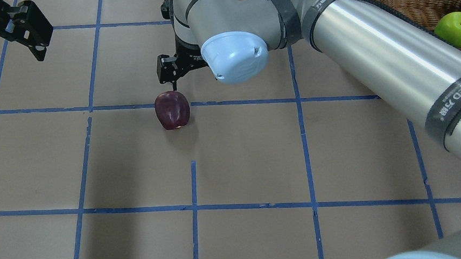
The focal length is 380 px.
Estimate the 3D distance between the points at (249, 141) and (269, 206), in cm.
14.5
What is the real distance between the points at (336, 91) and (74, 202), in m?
0.638
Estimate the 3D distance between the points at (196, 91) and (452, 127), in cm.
62.2
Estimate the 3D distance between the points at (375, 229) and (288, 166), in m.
0.204
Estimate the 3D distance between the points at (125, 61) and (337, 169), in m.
0.553
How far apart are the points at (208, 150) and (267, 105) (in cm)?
17.7
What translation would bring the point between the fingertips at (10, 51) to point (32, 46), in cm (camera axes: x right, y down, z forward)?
4.8, 0.1, -4.5
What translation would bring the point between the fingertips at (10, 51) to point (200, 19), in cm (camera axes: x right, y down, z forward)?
26.4, -3.5, -4.0
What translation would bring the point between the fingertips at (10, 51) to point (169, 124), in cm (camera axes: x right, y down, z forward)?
21.3, 11.2, 28.5
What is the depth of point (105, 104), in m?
0.897
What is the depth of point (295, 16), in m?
0.474
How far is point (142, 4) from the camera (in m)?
1.015
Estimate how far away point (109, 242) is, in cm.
76.8
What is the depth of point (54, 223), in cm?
78.9
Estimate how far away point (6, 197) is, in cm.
81.4
